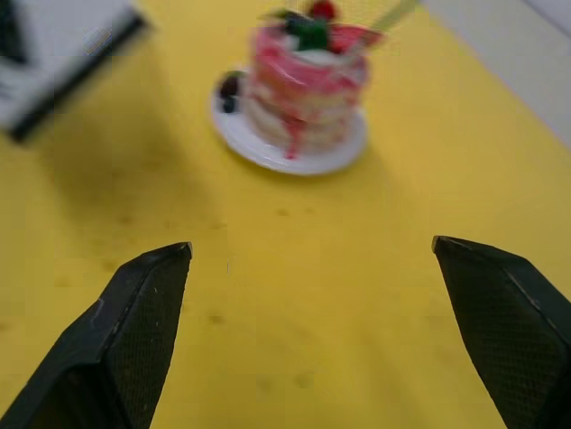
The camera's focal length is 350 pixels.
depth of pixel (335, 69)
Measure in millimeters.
201 millimeters
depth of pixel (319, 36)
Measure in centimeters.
20.0 centimeters
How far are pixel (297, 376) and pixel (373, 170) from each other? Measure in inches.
6.1 inches
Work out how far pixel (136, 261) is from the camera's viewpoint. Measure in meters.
0.079 meters
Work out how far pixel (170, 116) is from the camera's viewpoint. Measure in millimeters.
250 millimeters
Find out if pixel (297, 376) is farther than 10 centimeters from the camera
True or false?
true
